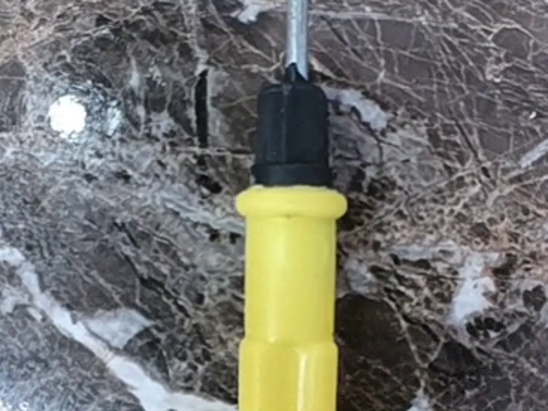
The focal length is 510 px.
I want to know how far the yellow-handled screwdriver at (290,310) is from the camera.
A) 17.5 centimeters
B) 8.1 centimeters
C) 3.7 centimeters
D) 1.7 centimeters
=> B)
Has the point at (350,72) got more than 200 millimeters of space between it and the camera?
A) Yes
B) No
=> B)
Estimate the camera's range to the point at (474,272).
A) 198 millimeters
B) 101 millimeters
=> B)
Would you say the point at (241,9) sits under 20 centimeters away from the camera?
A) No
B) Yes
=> B)
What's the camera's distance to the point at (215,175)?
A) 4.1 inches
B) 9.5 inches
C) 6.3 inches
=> A)
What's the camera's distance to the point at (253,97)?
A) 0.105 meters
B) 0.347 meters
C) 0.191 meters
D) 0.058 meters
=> A)
